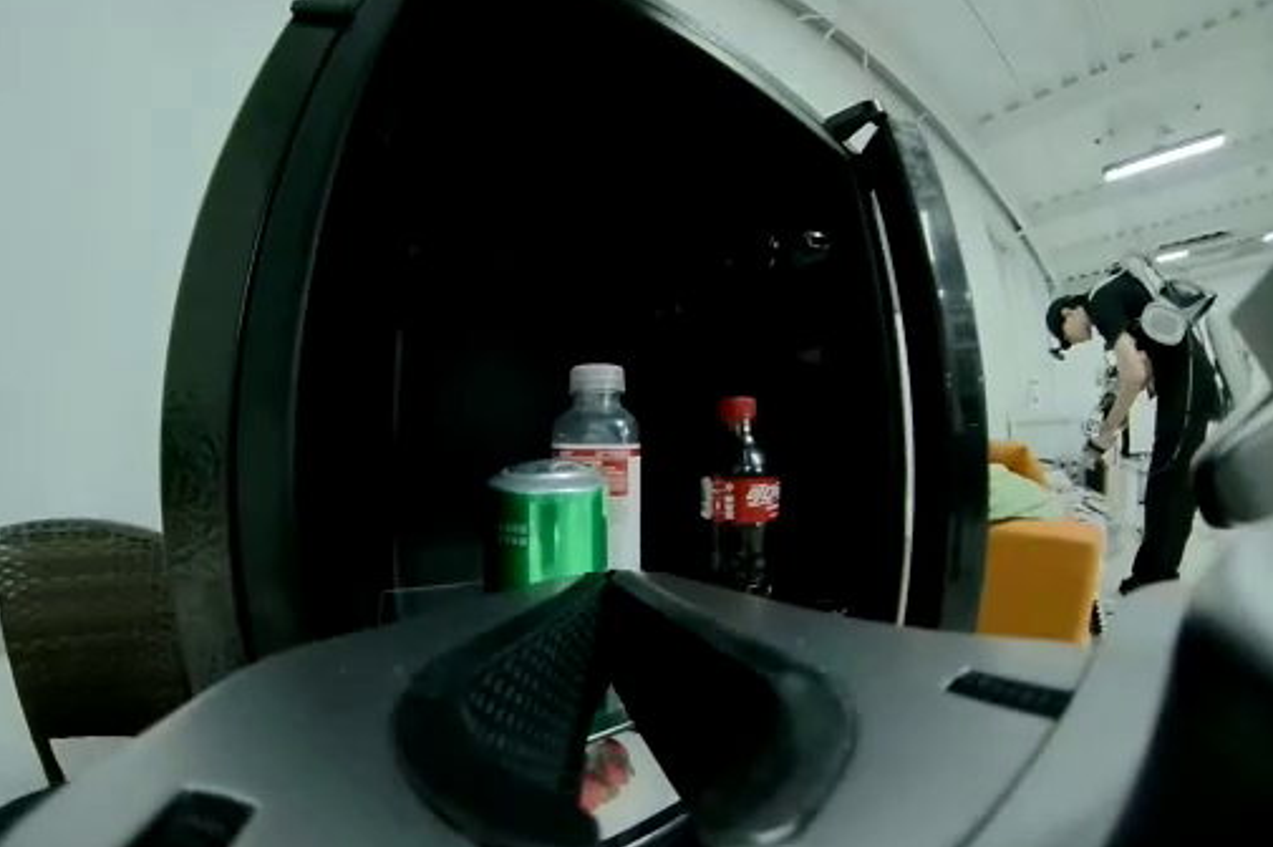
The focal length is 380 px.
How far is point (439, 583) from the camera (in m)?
0.341
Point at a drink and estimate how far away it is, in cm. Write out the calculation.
Location: (737, 492)
Edge pixels: (701, 490), (776, 497)
Apparent size = sqrt((776 - 701)^2 + (497 - 490)^2) = 75 px
True size ≈ 5.7 cm
Depth = focal length * true size / apparent size = 380 * 5.7 / 75 = 28.9 cm
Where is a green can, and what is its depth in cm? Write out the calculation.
Location: (548, 533)
Edge pixels: (492, 524), (606, 524)
Apparent size = 606 - 492 = 114 px
True size ≈ 5.7 cm
Depth = focal length * true size / apparent size = 380 * 5.7 / 114 = 19.0 cm
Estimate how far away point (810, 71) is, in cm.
124.3
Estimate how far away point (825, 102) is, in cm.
125.0
